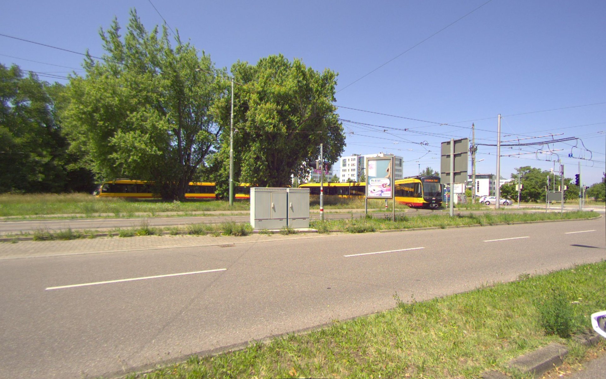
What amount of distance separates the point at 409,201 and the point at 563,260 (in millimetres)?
28212

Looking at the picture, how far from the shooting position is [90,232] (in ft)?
33.0

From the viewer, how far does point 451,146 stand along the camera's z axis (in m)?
17.8

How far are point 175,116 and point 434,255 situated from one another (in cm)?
4060

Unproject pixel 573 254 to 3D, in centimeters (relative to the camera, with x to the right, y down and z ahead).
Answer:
(674, 151, 781)

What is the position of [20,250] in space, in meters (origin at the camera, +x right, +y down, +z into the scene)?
(-7.43, 1.47, 8.11)

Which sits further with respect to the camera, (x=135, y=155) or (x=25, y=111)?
(x=25, y=111)

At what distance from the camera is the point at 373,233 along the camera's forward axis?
11871 millimetres

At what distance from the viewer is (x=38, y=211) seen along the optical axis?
15.6 metres

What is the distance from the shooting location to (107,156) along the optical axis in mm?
34547

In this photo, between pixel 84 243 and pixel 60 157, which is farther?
pixel 60 157

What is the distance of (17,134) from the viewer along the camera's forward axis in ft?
185

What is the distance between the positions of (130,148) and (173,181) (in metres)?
8.82

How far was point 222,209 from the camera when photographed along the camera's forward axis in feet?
72.8

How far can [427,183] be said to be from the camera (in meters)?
33.7

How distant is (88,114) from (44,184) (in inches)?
1477

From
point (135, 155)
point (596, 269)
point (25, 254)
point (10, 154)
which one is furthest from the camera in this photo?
point (10, 154)

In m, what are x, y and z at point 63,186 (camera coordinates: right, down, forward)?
(-52.24, -1.16, 67.07)

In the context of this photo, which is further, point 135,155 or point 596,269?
point 135,155

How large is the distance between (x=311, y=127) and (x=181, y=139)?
19.9 meters

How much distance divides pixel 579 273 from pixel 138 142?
31.8 metres

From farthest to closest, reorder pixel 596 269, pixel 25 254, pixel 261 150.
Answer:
pixel 261 150 > pixel 25 254 > pixel 596 269

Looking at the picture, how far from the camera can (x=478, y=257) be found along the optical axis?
7.41 meters
